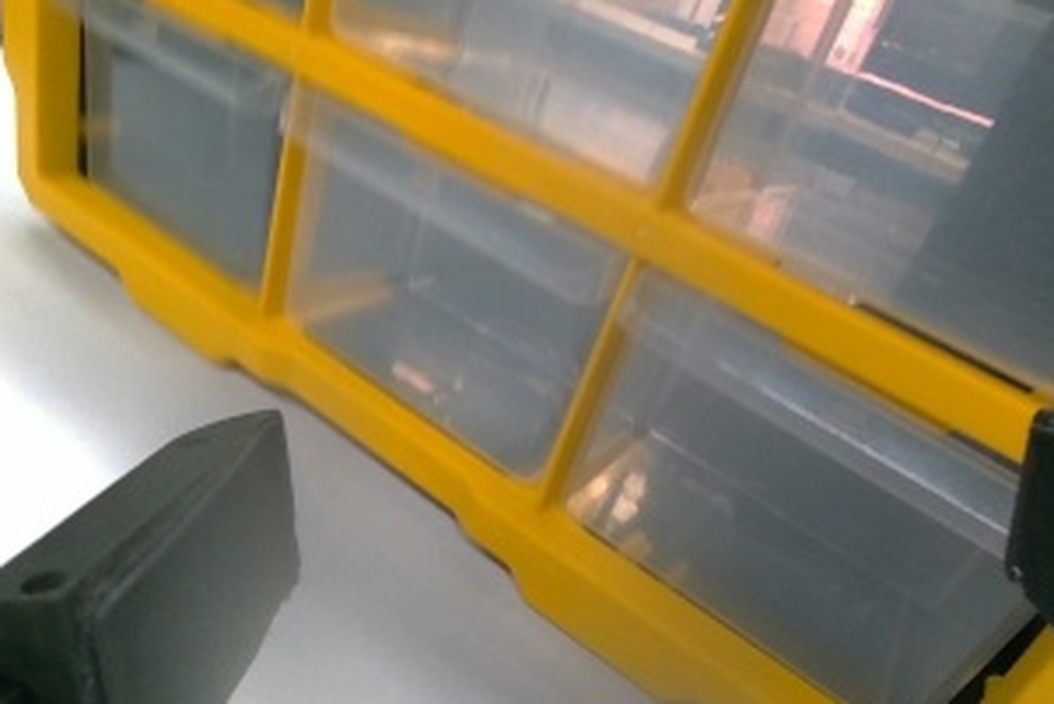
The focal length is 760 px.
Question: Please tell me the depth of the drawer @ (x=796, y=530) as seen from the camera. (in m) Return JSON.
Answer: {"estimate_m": 0.187}

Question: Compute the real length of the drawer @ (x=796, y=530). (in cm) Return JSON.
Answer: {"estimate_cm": 11.0}

